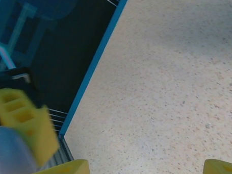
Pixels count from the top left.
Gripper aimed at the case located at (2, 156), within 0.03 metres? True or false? False
